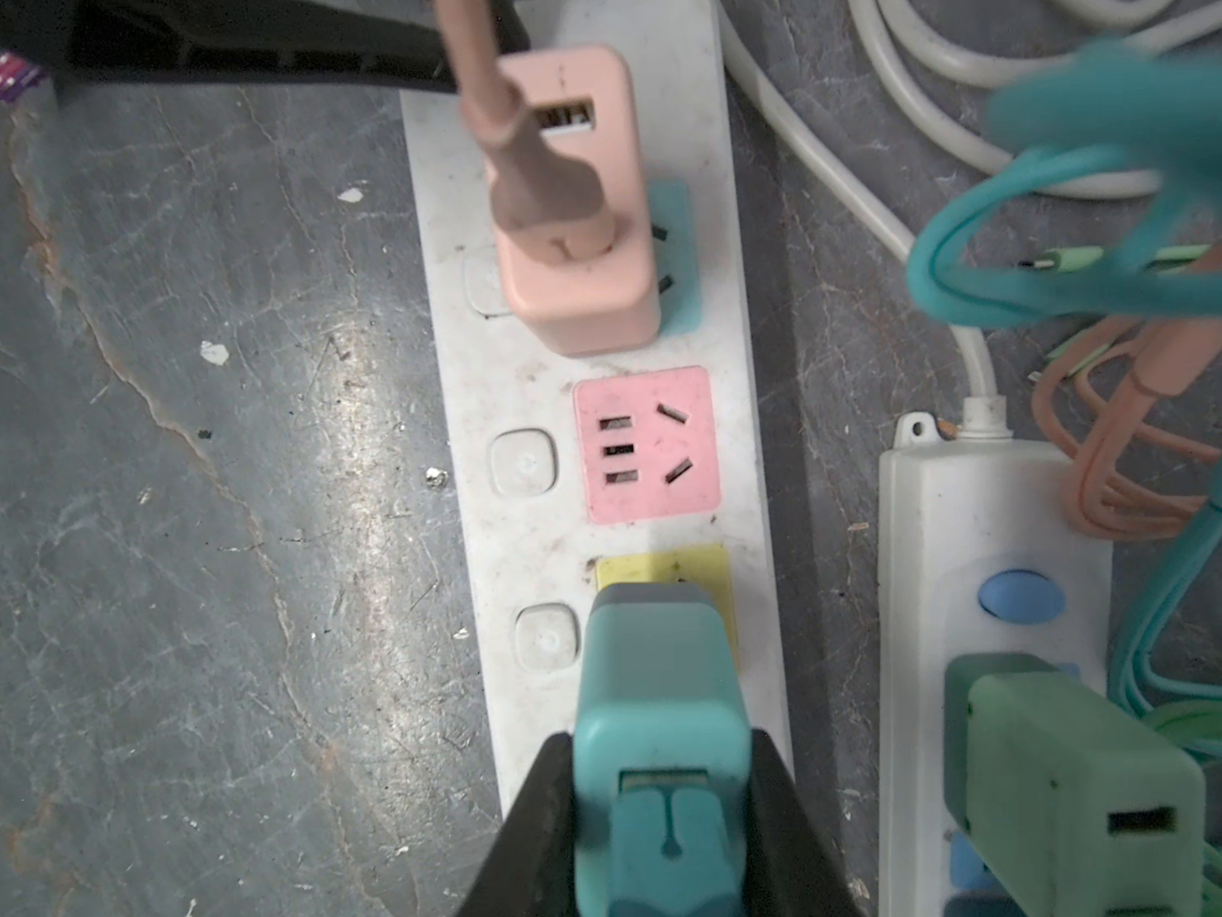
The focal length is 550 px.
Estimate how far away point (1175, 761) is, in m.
0.102
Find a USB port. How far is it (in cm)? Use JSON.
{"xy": [561, 118], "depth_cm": 9.4}
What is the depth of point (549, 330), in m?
0.100
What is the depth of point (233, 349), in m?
0.164
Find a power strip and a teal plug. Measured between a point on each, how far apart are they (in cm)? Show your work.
Power strip: pixel (594, 480), depth: about 14.0 cm
Teal plug: pixel (660, 724), depth: about 8.0 cm
Difference across the image: about 3.5 cm
Depth difference = 14.0 - 8.0 = 6.0 cm
Total distance = sqrt(difference across the image^2 + depth difference^2) = sqrt(3.5^2 + 6.0^2) = 6.9 cm
